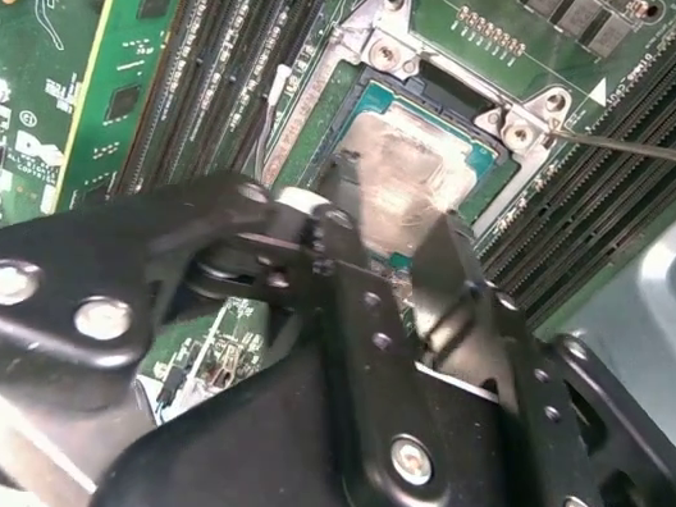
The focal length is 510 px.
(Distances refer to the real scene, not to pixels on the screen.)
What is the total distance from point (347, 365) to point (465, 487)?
0.02 m

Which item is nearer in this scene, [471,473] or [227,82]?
[471,473]

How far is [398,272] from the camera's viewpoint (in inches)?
7.07

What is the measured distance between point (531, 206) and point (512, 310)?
0.208 feet

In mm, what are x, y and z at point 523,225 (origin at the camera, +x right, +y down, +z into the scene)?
(62, -9, 169)

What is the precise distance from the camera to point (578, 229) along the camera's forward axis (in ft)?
0.56

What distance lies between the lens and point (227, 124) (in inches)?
6.17

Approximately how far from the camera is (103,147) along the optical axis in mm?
145

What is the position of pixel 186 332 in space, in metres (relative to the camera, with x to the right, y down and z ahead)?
(-0.063, 0.033, 0.216)

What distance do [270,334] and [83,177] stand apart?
0.264 ft

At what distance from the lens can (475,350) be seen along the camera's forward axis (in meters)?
0.11

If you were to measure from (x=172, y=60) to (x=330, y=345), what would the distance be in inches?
4.17

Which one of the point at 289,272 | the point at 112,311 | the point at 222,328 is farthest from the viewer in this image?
the point at 222,328

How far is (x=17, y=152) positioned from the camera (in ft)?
0.56

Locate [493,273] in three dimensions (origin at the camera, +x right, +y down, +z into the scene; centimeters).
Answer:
(5.7, 0.7, 18.3)

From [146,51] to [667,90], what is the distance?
146mm

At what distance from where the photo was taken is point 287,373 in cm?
7.5

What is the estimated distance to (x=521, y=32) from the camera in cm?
13.5

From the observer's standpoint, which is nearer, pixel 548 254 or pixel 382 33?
pixel 382 33

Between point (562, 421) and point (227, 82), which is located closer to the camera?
point (562, 421)

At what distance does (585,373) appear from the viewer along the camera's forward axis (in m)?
0.10

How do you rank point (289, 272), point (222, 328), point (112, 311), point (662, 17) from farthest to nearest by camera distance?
point (222, 328), point (662, 17), point (289, 272), point (112, 311)

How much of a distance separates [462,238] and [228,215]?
0.239ft
